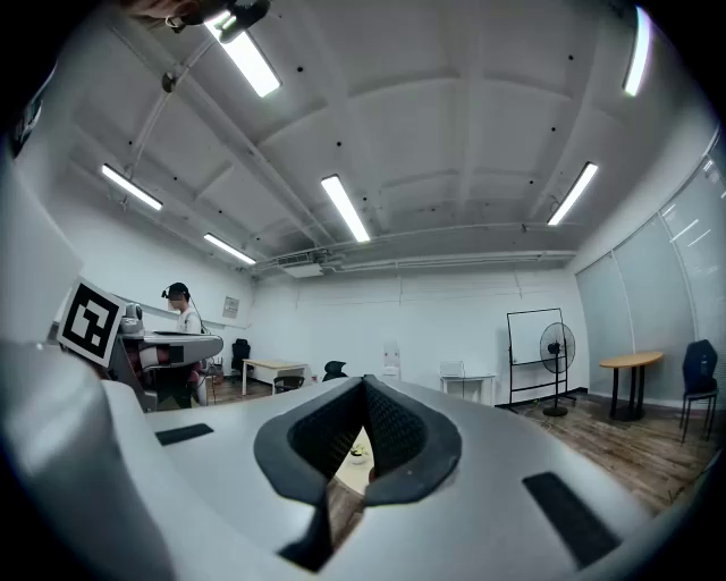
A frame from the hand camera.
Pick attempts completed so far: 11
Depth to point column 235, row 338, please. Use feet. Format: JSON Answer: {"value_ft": 13.2}
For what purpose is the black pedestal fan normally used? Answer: Circulating air to cool a room.
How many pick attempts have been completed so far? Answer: 11 pick attempts.
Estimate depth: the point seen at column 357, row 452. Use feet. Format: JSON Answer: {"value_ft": 1.7}
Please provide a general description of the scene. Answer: The photo shows a wide, distorted view of a white-walled room with a wooden floor and long ceiling lights. Tables, chairs and a framed board on a stand are placed around the room, with glass panels along the right side. A pale gripper with dark, textured jaws occupies the foreground.
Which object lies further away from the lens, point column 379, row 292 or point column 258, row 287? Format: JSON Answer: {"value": "point column 258, row 287"}
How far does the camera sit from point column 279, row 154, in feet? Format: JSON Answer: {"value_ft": 6.1}
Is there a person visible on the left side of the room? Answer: Yes, a person is visible on the left side of the room.
